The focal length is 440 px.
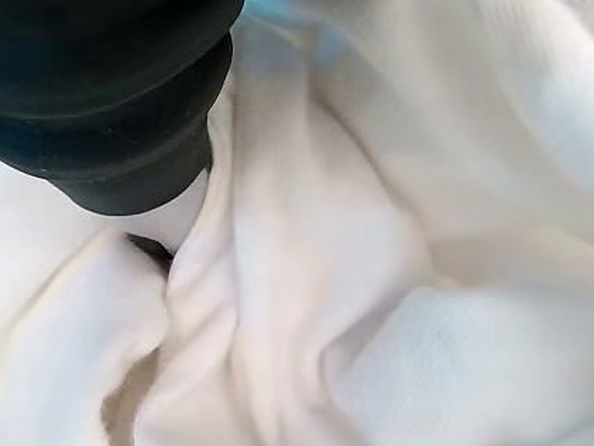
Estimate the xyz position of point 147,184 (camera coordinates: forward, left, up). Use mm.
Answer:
(74, 25, 7)

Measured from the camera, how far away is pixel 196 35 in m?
0.061

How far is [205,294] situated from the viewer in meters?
0.091

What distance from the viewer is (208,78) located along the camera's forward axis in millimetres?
68

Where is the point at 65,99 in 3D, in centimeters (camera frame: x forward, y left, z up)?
(5.7, 3.0, 1.6)

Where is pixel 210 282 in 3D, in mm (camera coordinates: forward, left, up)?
(91, 18, -12)

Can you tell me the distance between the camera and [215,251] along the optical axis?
90 mm

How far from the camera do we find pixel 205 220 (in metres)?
0.088

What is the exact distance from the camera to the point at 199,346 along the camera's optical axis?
3.57 inches

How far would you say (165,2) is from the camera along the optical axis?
5.7 centimetres

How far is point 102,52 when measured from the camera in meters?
0.055

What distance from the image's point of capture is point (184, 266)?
8.8 cm

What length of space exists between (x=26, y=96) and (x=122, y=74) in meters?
0.012
